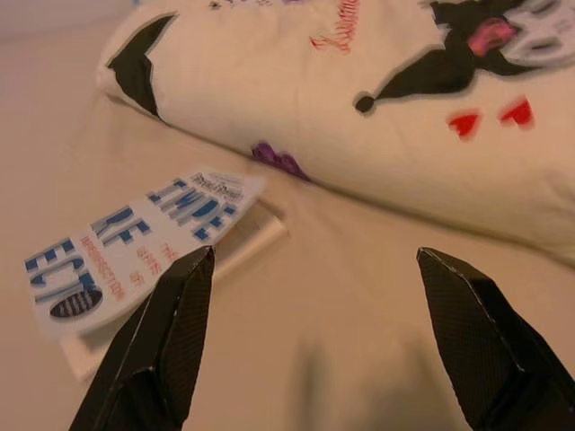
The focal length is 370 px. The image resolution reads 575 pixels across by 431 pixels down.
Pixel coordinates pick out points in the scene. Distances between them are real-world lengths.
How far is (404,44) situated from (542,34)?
0.346ft

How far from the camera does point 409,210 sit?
12.31 inches

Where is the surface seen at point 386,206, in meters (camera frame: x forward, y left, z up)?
(0.329, -0.089, 0.005)

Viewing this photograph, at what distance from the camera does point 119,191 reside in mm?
382

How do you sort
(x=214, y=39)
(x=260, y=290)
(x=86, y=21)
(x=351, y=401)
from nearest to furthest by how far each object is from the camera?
1. (x=351, y=401)
2. (x=260, y=290)
3. (x=214, y=39)
4. (x=86, y=21)

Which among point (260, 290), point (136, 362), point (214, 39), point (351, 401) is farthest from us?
point (214, 39)

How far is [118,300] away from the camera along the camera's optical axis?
0.260 meters

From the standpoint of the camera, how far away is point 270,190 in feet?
1.215

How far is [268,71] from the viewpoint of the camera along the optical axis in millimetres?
359

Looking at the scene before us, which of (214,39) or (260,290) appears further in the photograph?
(214,39)

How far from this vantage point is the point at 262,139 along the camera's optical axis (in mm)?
365

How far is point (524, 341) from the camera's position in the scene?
7.1 centimetres

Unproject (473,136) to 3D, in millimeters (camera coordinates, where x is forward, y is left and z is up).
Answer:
(259, -131, 53)

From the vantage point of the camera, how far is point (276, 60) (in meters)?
0.365

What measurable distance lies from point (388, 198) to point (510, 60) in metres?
0.136

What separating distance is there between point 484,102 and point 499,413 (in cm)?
24.6

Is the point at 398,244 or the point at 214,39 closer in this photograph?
the point at 398,244

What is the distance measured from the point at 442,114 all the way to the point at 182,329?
0.258 meters

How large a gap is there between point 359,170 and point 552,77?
5.74 inches

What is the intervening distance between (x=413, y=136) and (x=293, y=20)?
23.6cm

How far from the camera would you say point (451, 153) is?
0.869 ft

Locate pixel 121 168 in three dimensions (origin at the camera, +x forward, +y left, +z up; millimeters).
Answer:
(411, 185, 49)

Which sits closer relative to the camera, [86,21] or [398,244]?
[398,244]
